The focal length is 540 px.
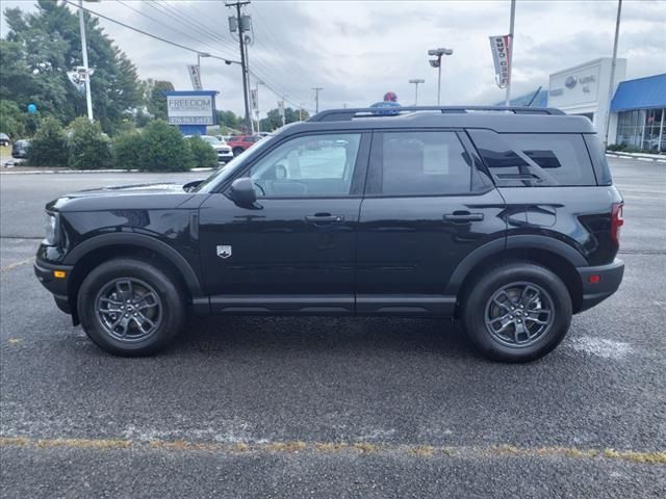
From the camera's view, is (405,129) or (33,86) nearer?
(405,129)

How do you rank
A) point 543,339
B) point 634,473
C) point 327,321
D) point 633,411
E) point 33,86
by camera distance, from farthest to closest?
point 33,86
point 327,321
point 543,339
point 633,411
point 634,473

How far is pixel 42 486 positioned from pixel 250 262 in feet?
6.40

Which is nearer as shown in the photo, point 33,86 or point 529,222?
point 529,222

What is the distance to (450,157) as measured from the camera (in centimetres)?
416

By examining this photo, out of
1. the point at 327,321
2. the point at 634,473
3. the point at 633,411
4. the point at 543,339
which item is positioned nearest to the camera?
the point at 634,473

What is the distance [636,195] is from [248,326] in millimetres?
13906

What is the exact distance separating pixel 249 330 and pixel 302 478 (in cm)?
230

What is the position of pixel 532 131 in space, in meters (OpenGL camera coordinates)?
(1.52, 0.90, -4.15)

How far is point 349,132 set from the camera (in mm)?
4219

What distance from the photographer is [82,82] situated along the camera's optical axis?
36219mm

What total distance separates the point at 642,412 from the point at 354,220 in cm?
227

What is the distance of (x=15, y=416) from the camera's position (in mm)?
3449

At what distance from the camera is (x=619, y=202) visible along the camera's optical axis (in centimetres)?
409

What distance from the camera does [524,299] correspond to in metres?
4.18

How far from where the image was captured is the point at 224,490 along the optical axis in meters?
2.72

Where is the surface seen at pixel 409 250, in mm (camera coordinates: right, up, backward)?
(572, -4, -4078)

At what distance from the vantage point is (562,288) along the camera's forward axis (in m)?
4.10

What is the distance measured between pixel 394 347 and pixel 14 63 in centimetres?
7529

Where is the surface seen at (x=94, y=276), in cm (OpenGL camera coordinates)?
(-184, -20, -419)

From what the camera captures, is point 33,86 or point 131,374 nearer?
point 131,374

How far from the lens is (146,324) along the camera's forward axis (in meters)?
4.33

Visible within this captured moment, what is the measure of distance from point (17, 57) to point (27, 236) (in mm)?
69709
